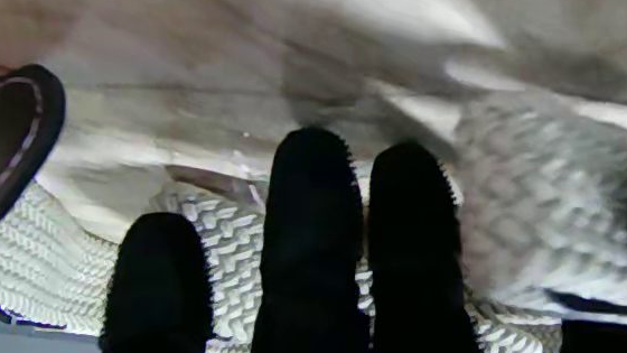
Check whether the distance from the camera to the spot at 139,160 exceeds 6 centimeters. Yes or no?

Yes.

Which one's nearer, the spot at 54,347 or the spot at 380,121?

The spot at 380,121.

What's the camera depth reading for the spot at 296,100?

12.2 centimeters.

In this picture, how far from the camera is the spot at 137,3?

9.9 centimeters.

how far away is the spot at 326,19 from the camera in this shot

9.7 centimeters.

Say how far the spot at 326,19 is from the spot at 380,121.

3.4 centimeters.

